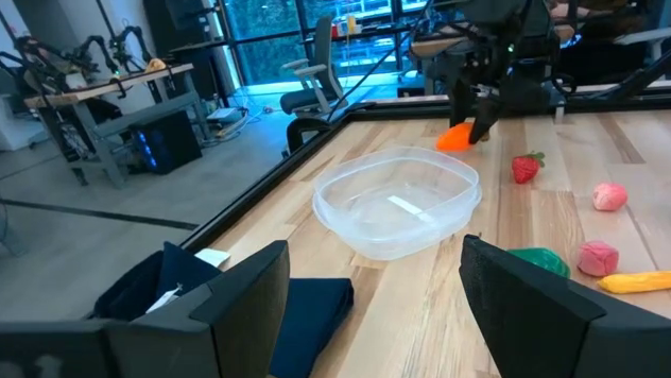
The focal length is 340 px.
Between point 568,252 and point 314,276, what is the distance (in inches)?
9.34

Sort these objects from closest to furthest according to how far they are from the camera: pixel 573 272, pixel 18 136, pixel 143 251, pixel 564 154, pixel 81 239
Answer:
pixel 573 272 < pixel 564 154 < pixel 143 251 < pixel 81 239 < pixel 18 136

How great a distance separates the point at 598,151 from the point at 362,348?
0.444m

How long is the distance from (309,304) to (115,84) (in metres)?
3.139

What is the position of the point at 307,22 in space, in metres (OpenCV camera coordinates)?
(-0.362, -2.148, 4.471)

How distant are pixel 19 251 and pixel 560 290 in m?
3.095

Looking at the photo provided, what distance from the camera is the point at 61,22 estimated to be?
3.495m

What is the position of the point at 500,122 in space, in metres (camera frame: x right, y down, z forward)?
(0.307, -0.123, 0.633)

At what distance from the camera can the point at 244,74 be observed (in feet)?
16.235

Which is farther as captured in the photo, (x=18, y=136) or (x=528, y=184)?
(x=18, y=136)

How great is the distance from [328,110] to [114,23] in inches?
102.23

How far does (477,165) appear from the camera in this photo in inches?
19.49

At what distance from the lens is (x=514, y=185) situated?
42.8 centimetres

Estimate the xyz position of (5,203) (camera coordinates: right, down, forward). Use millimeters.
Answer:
(-3037, 133, 3182)

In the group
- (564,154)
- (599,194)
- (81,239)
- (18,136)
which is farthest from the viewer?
(18,136)

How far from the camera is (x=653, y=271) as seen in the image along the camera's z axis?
0.890ft

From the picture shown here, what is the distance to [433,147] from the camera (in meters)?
0.588

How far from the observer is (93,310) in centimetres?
28.0

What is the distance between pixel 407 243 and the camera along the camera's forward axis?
325mm

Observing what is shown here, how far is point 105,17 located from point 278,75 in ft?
6.730

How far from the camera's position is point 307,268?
35.5 cm

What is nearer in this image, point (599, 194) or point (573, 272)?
point (573, 272)

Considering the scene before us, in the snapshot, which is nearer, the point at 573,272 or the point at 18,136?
the point at 573,272
